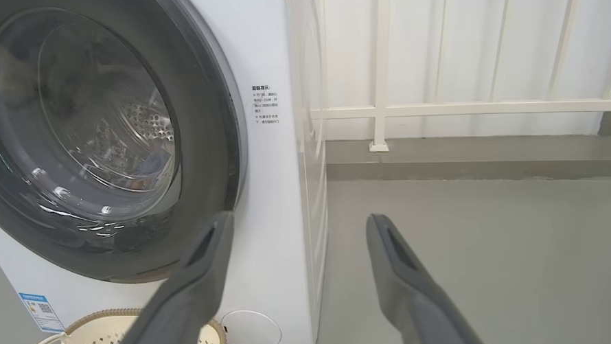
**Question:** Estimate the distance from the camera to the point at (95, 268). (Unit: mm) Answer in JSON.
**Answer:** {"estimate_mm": 494}

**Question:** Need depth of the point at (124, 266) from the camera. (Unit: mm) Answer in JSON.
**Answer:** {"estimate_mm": 481}

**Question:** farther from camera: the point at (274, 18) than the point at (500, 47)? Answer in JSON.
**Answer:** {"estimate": false}

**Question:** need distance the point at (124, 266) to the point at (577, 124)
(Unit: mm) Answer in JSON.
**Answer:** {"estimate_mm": 1464}

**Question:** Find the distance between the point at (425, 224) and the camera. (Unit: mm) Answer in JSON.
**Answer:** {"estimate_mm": 941}

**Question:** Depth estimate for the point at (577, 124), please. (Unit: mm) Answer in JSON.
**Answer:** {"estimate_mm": 1221}

